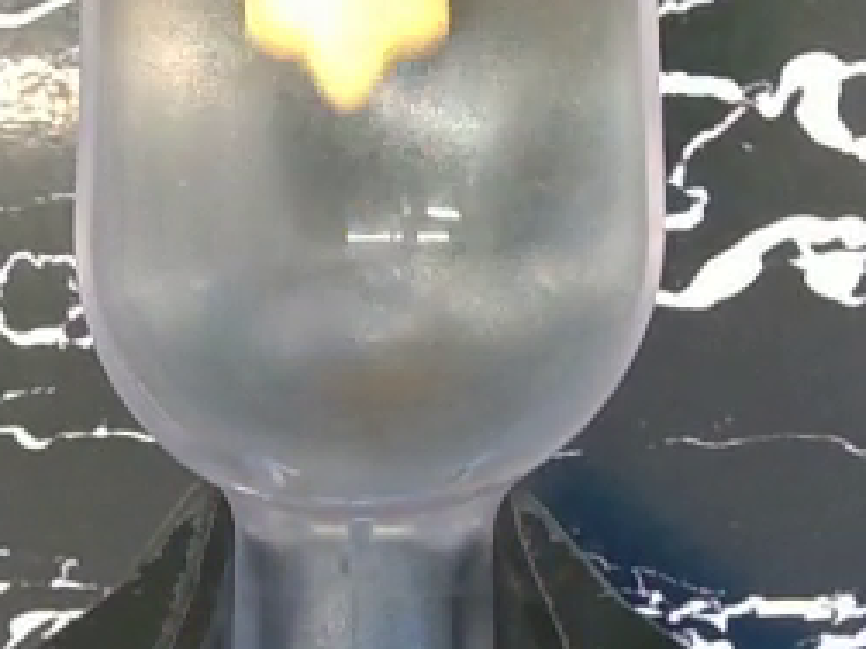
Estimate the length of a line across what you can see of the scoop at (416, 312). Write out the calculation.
Physical size ≈ 5.5 cm
Edges: (87, 312), (646, 312)
Apparent size = 646 - 87 = 559 px
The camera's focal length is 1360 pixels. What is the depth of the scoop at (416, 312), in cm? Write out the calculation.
Distance from the camera = focal length × physical size / apparent size = 1360 × 5.5 / 559 = 13.4 cm
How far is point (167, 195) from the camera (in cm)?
12.9
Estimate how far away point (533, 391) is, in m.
0.13
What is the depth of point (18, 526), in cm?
32.5
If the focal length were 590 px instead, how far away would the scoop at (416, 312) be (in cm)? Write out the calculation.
Distance from the camera = focal length × physical size / apparent size = 590 × 5.5 / 559 = 5.8 cm
